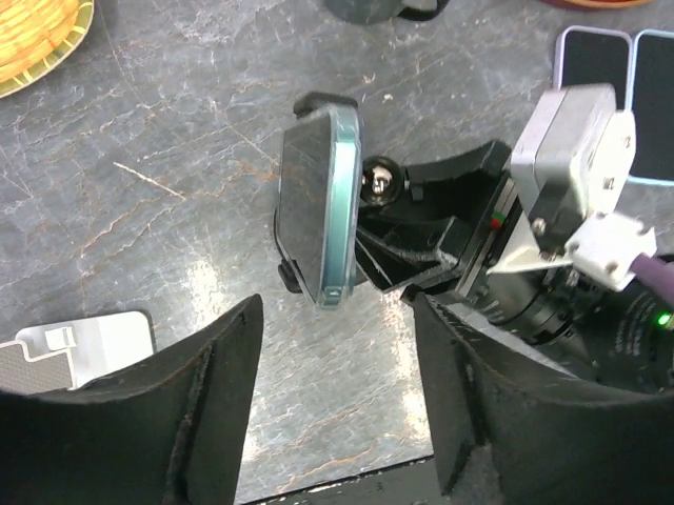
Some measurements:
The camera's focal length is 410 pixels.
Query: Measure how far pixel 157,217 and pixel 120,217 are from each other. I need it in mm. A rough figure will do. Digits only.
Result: 32
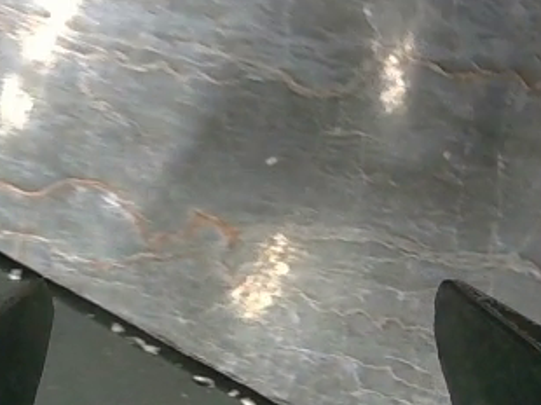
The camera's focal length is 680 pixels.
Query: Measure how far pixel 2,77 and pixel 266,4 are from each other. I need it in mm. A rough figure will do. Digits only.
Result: 69
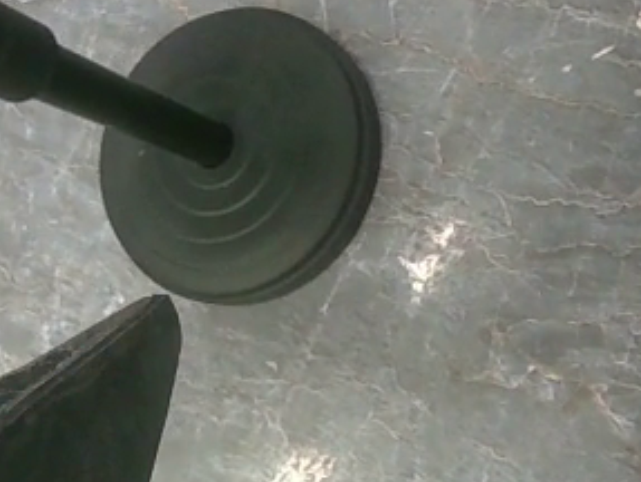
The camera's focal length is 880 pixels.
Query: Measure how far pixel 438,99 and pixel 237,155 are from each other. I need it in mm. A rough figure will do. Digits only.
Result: 75
